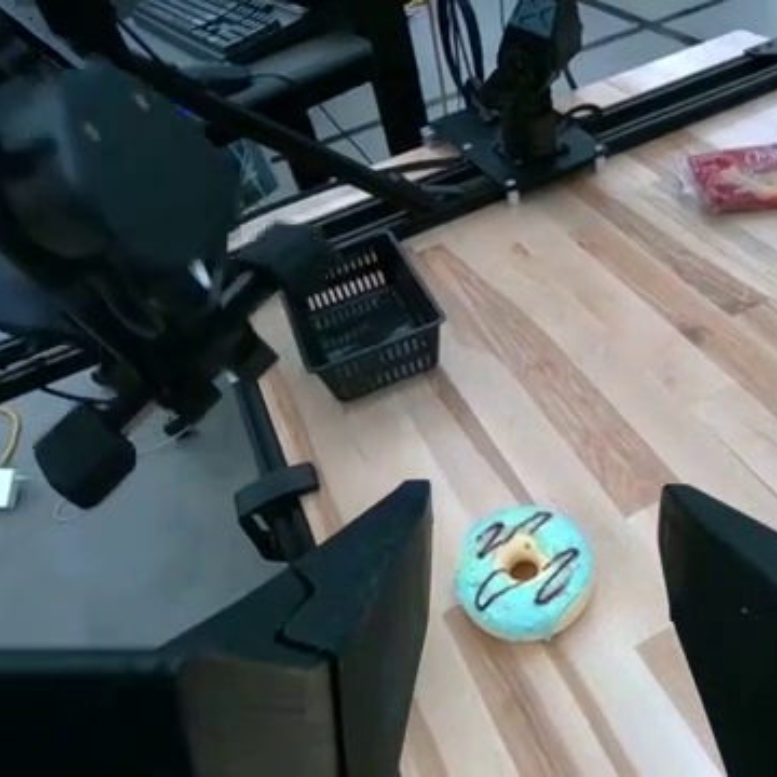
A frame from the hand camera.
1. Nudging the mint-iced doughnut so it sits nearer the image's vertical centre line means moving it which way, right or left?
left
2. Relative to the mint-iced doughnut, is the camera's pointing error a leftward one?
yes
